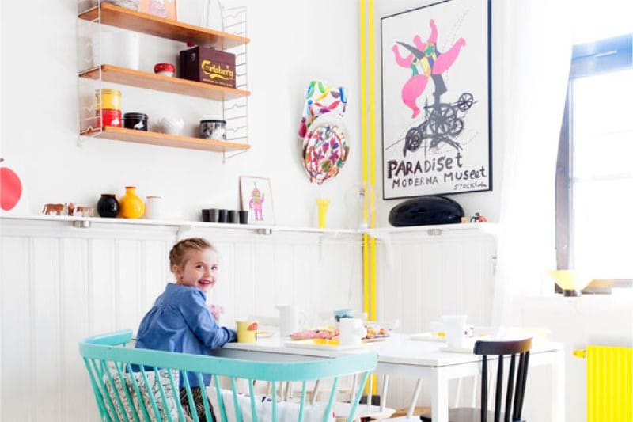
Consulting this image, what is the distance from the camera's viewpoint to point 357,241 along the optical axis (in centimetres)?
479

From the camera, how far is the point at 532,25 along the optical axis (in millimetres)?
4066

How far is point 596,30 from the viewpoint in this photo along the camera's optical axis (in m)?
4.08

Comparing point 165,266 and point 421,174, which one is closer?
point 165,266

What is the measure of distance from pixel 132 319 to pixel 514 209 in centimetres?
196

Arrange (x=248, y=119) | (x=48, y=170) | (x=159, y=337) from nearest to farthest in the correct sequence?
1. (x=159, y=337)
2. (x=48, y=170)
3. (x=248, y=119)

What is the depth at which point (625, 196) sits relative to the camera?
396cm

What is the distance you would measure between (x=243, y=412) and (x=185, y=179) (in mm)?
2094

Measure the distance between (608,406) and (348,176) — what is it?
1.99 metres

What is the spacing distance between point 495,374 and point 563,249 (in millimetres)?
992

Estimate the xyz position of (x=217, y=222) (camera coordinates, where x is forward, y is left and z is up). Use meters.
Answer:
(3.98, 0.49, -0.06)

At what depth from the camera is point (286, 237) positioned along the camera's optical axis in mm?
4387

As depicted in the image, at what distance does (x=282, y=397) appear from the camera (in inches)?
142

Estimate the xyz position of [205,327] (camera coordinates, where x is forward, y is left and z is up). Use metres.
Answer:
(2.75, 0.38, -0.40)

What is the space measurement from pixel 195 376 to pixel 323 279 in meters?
1.95

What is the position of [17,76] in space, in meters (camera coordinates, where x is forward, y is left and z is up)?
(3.40, 1.27, 0.57)

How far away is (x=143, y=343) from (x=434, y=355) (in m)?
0.99

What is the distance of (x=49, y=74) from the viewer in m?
3.50

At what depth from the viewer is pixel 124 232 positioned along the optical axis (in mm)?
3650

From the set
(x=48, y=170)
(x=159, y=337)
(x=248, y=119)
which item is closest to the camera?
(x=159, y=337)

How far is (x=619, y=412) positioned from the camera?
11.8 ft

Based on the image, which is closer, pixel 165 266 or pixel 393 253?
pixel 165 266

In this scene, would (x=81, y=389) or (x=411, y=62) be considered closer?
(x=81, y=389)
